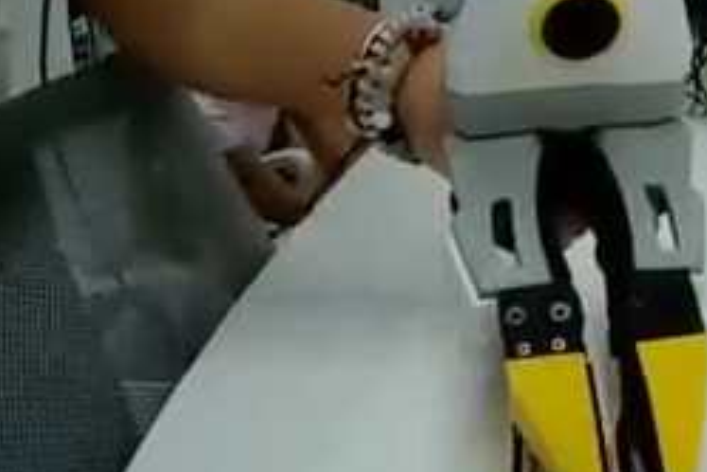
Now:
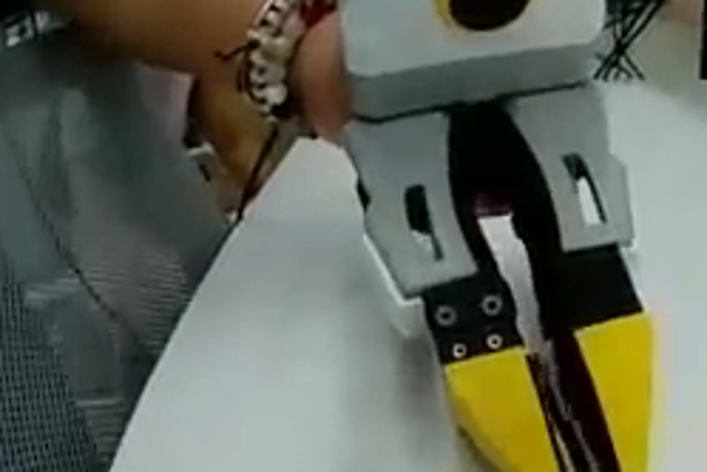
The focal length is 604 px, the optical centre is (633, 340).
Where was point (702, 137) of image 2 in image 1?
out of view
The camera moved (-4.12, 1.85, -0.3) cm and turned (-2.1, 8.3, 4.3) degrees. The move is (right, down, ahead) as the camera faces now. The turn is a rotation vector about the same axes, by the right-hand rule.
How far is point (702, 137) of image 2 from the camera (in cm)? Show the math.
Same point in image 1: out of view, so can't triangulate
Depth ≈ 44.7 cm
